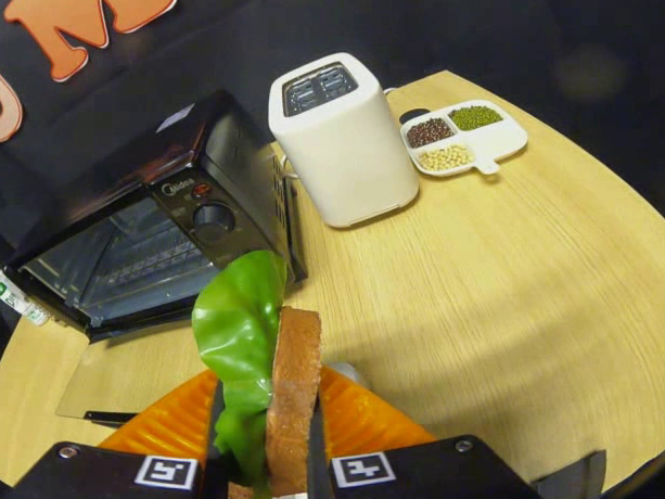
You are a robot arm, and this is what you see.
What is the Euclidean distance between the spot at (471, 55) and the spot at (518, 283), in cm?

The distance is about 57.0 centimeters.

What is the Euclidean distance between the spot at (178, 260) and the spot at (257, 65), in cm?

The distance is about 44.3 centimeters.

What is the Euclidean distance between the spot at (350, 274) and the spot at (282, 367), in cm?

The distance is about 25.7 centimeters.

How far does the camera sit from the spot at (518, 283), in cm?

Approximately 29.1 centimeters.

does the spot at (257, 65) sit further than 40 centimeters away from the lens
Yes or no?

yes

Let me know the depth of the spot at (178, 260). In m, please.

Estimated at 0.431 meters.

